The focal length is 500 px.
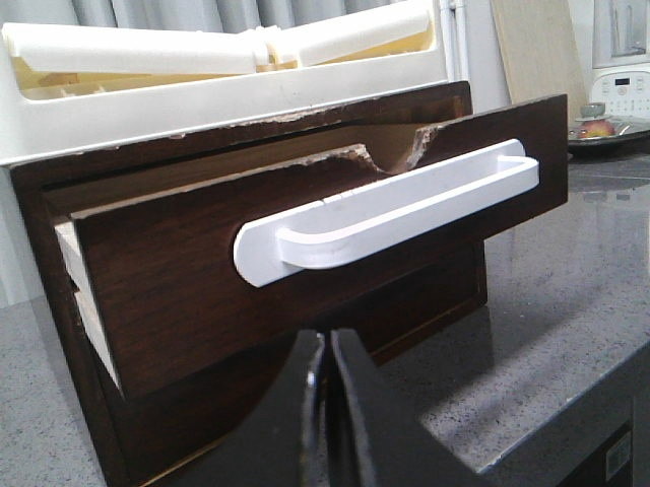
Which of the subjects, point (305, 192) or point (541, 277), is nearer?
point (305, 192)

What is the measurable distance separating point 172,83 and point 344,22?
13.6cm

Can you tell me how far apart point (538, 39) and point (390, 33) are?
1108 millimetres

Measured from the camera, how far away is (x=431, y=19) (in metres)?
0.40

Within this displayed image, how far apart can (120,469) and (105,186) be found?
163 millimetres

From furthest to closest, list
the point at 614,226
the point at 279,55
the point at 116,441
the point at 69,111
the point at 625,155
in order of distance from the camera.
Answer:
the point at 625,155 > the point at 614,226 > the point at 279,55 > the point at 116,441 > the point at 69,111

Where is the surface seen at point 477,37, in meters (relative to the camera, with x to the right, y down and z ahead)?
(0.364, -0.445, 1.205)

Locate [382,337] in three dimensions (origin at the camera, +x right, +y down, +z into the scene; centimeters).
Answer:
(4.5, 9.0, 39.5)

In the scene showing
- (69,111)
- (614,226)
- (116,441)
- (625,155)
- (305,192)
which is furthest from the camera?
(625,155)

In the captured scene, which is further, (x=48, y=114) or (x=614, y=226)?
(x=614, y=226)

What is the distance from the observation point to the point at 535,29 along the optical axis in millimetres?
1299

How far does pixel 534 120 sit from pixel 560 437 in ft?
0.67

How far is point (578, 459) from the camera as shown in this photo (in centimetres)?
33.9

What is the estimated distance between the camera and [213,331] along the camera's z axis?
21.6cm

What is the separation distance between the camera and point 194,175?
297mm

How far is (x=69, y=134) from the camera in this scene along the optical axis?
256mm

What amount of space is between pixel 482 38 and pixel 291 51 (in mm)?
1021

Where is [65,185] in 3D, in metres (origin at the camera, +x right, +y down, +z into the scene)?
(-0.131, -0.019, 0.254)

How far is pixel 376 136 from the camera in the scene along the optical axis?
374 mm

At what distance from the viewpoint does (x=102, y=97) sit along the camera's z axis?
26.3 centimetres

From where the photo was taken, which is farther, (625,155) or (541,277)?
(625,155)

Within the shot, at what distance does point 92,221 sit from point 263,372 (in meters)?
0.19

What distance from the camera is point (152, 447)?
0.997ft
